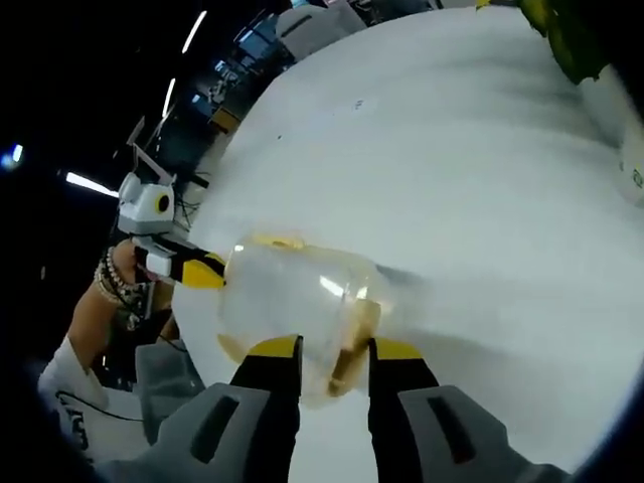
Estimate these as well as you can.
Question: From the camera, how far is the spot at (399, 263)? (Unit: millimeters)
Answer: 178 millimeters

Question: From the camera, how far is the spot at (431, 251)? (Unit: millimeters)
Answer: 164 millimeters

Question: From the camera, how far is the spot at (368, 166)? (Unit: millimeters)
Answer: 236 millimeters

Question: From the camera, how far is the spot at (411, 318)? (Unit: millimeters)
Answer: 156 millimeters

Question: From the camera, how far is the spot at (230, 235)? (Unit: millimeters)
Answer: 415 millimeters

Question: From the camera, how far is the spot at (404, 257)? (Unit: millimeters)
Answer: 178 millimeters

